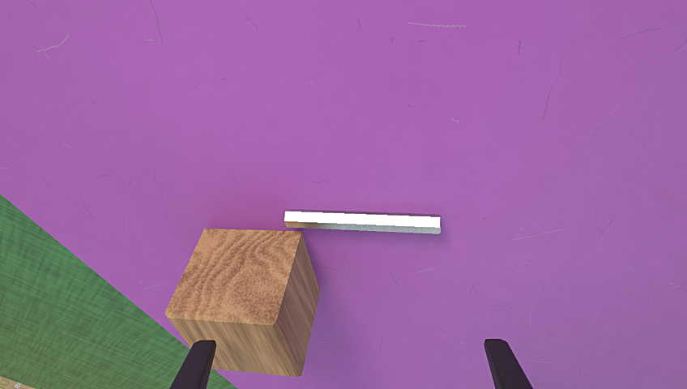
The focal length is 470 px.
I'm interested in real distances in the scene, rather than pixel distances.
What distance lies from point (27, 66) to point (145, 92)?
0.113 feet

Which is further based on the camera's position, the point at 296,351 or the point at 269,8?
the point at 296,351

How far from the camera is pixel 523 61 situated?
110 mm

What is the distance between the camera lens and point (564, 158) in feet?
0.42

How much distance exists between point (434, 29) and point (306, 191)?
67mm

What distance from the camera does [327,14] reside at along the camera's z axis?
10.9 centimetres

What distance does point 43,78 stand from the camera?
13.6 centimetres

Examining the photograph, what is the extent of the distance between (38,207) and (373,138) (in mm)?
137

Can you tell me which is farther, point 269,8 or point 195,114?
point 195,114

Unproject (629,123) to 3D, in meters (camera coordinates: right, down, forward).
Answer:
(0.071, -0.018, 0.117)

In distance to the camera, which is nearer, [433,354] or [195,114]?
[195,114]

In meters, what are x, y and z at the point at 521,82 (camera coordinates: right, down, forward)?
(0.043, -0.027, 0.114)

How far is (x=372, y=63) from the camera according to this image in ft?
0.38

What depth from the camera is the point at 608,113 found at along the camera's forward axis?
0.12 metres

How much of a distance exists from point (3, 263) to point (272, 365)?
5.82 inches

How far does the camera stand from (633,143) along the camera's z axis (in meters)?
0.12

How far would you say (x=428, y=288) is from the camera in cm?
18.0

